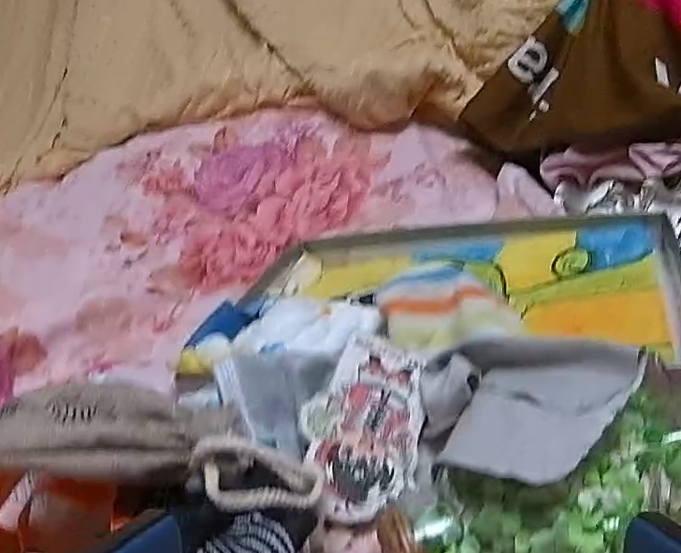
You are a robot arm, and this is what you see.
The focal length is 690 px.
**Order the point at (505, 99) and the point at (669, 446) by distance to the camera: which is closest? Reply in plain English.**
Of the point at (505, 99) and the point at (669, 446), the one in front from the camera's view is the point at (669, 446).

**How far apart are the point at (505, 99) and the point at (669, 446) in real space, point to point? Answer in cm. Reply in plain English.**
The vector from the point at (505, 99) to the point at (669, 446) has a length of 63.4 cm.

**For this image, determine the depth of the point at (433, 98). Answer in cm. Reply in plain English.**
The camera sees the point at (433, 98) at a depth of 88.4 cm.

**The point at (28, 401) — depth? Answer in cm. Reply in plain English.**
The camera sees the point at (28, 401) at a depth of 28.5 cm.

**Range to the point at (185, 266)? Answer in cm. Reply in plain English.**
From the viewpoint of this photo, the point at (185, 266) is 74.7 cm away.

